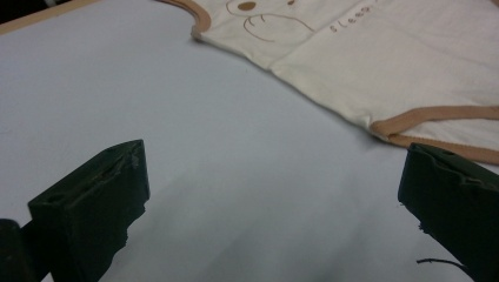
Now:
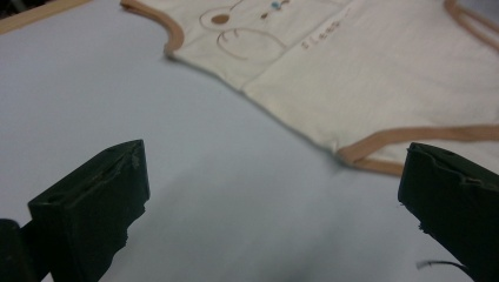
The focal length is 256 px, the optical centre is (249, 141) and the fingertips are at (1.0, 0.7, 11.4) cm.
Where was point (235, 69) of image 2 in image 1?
[262, 50]
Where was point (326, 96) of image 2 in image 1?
[357, 75]
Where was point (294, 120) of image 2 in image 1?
[324, 97]
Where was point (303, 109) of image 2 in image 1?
[332, 87]
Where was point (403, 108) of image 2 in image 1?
[441, 87]
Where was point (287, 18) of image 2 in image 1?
[315, 4]
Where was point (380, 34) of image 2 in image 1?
[414, 18]
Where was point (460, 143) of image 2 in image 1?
out of view
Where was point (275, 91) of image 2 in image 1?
[304, 69]
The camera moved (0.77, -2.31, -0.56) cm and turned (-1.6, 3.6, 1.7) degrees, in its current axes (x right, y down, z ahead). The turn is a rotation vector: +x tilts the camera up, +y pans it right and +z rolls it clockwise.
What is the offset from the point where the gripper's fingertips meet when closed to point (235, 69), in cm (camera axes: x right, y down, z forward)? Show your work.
Same point in image 1: (262, 50)
Lens distortion: small
With the camera's turn undone = (262, 50) rotated by (1.6, -3.6, -1.7) degrees = (243, 42)
Parallax in y = 42 - 69 = -27 px
Pixels from centre = 42 - 141 = -99 px
Depth = (focal length · move down - pixels from centre · move ahead) / parallax = (256 · (-2.31) - (-99) · (-0.56)) / (-27) = (-591.36 - 55.44) / (-27) = -646.8 / (-27) = 24.0 cm
Right of the camera = (x - centre x) · depth / focal length = (235 - 249) · 24.0 / 256 = -1.3 cm
Down from the camera = (y - centre y) · depth / focal length = (69 - 141) · 24.0 / 256 = -6.8 cm
From the fingertips = (right, down, depth) - fingertips = (-1.3, -6.8, 24.0) - (1.0, 0.7, 11.4) = (-2.3, -7.5, 12.6) cm
Between the fingers? no
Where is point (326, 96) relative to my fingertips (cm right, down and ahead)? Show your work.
Same point in image 1: (357, 75)
Lens distortion: small
With the camera's turn undone = (357, 75) rotated by (1.6, -3.6, -1.7) degrees = (337, 66)
Parallax in y = 66 - 96 = -30 px
Pixels from centre = 66 - 141 = -75 px
Depth = (focal length · move down - pixels from centre · move ahead) / parallax = (256 · (-2.31) - (-75) · (-0.56)) / (-30) = (-591.36 - 42) / (-30) = -633.36 / (-30) = 21.1 cm
Right of the camera = (x - centre x) · depth / focal length = (326 - 249) · 21.1 / 256 = 6.3 cm
Down from the camera = (y - centre y) · depth / focal length = (96 - 141) · 21.1 / 256 = -3.7 cm
From the fingertips = (right, down, depth) - fingertips = (6.3, -3.7, 21.1) - (1.0, 0.7, 11.4) = (5.3, -4.4, 9.7) cm
Between the fingers? no
